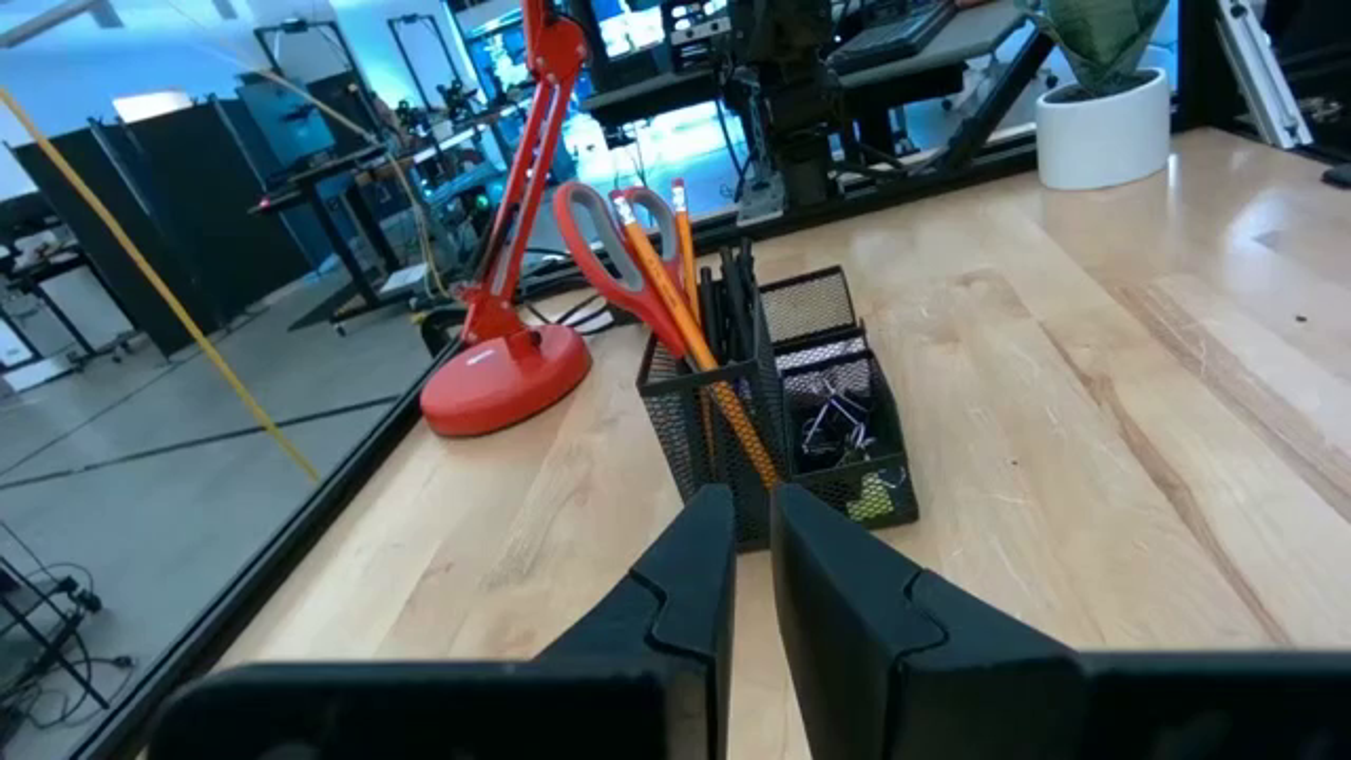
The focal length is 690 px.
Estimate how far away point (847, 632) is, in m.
0.07
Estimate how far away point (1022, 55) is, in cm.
61.3
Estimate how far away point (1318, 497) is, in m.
0.26
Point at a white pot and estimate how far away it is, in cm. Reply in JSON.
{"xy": [1100, 136], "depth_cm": 54.8}
